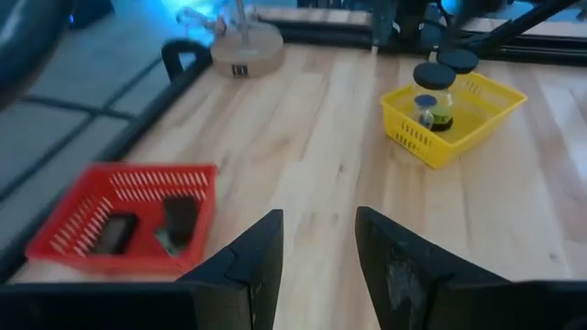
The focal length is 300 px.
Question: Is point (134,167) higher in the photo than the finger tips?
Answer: Yes.

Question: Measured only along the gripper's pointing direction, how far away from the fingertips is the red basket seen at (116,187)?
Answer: 21.6cm.

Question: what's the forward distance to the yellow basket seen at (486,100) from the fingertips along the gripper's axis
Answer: 31.6cm.

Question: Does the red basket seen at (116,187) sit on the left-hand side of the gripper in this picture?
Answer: Yes.

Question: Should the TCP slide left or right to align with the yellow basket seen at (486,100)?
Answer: Right.

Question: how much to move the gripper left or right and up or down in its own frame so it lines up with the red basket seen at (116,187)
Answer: Left: 21.8cm, then down: 8.2cm.

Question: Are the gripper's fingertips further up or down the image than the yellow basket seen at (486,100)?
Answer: Down.

